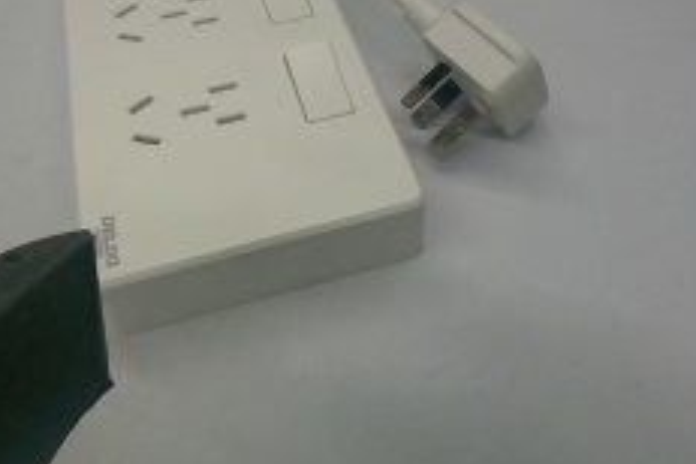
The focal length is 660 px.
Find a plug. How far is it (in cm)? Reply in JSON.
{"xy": [483, 76], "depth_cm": 18.2}
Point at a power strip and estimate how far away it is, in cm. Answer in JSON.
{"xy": [248, 188], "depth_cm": 16.8}
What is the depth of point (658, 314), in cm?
17.2
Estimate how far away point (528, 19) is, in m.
0.242
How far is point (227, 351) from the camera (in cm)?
16.7
